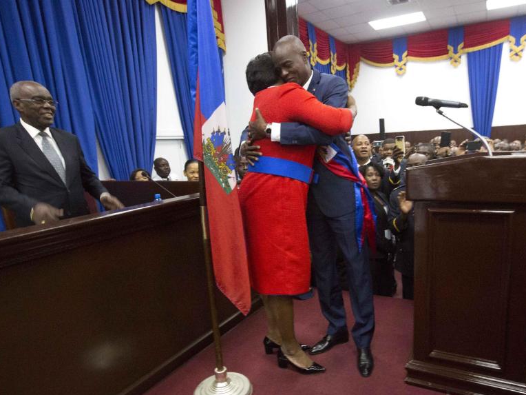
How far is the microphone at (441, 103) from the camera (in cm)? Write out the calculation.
Edge pixels: (415, 99), (468, 107)
Real size across the view ≈ 20.1 cm
Size in the image = √((468 − 415)² + (107 − 99)²) = 54 px
Focal length ≈ 360 px
Depth = focal length × real size / size in the image = 360 × 20.1 / 54 = 134.0 cm
